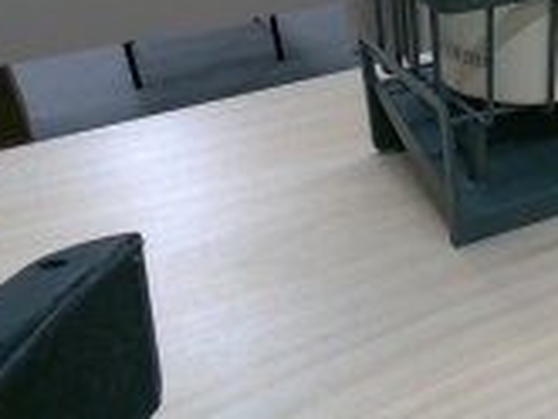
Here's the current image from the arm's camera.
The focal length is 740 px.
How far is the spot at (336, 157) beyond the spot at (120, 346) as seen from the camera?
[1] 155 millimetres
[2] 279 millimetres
2

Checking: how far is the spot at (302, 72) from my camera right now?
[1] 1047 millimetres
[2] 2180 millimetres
2

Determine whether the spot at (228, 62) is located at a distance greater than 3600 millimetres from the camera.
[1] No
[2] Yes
1

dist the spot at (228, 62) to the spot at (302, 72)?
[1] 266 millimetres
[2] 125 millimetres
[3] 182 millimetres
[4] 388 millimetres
1

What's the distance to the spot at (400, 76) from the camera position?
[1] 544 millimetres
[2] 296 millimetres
2

